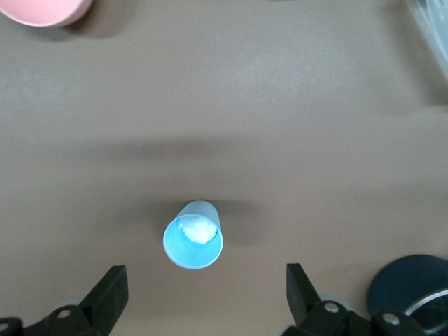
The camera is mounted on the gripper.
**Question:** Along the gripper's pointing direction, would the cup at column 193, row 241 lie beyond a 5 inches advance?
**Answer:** Yes.

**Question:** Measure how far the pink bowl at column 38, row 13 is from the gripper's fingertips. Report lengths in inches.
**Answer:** 15.2

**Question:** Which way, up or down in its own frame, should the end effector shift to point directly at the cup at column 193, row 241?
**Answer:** down

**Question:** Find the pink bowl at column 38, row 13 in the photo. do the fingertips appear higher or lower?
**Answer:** Lower.

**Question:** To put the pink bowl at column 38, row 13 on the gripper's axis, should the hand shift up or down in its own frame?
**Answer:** up

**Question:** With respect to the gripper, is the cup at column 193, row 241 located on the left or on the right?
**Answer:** left

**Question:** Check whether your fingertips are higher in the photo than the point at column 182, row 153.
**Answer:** No.

